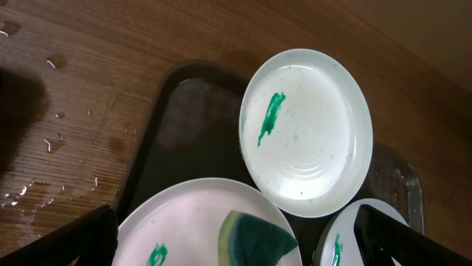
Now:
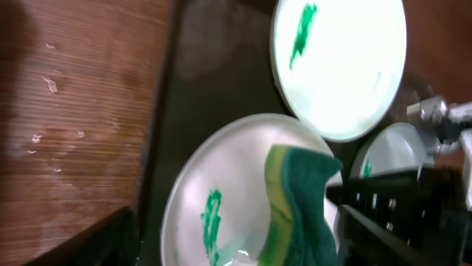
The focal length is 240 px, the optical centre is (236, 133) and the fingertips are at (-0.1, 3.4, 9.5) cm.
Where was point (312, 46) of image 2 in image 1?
[280, 128]
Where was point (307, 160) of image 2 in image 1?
[258, 230]
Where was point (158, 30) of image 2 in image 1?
[147, 107]
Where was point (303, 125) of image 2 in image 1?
[262, 195]
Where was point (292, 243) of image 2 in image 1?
out of view
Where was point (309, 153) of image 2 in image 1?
[260, 223]
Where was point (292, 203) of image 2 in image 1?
out of view
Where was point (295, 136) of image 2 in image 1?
[254, 206]
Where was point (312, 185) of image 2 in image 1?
[260, 258]
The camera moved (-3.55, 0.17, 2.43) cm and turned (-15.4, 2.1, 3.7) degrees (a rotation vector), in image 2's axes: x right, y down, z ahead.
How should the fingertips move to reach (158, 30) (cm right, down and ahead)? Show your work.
In image 1: (147, 107)
Lens distortion: small
With the camera's turn undone = (147, 107) rotated by (15.4, -2.1, -3.7) degrees = (127, 44)
Disparity in x = 127 - 158 = -31 px
Pixels from centre = 127 - 236 = -109 px
Depth = (focal length * move right - pixels from centre * move ahead) / disparity = (240 * (-3.55) - (-109) * 2.43) / (-31) = (-852 - (-264.87)) / (-31) = -587.13 / (-31) = 18.9 cm
Right of the camera = (x - centre x) * depth / focal length = (158 - 236) * 18.9 / 240 = -6.1 cm
Down from the camera = (y - centre y) * depth / focal length = (30 - 133) * 18.9 / 240 = -8.1 cm
From the fingertips = (right, down, depth) - fingertips = (-6.1, -8.1, 18.9) - (-0.1, 3.4, 9.5) = (-6.0, -11.5, 9.4) cm
Would closing now pinch that exact spot? no
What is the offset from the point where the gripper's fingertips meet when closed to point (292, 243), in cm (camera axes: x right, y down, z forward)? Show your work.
In image 1: out of view, so can't triangulate
Estimated depth: about 19.9 cm
Right of the camera = (x - centre x) * depth / focal length = (292 - 236) * 19.9 / 240 = 4.6 cm
Down from the camera = (y - centre y) * depth / focal length = (243 - 133) * 19.9 / 240 = 9.1 cm
From the fingertips = (right, down, depth) - fingertips = (4.6, 9.1, 19.9) - (-0.1, 3.4, 9.5) = (4.7, 5.7, 10.4) cm
Would closing now pinch that exact spot? no
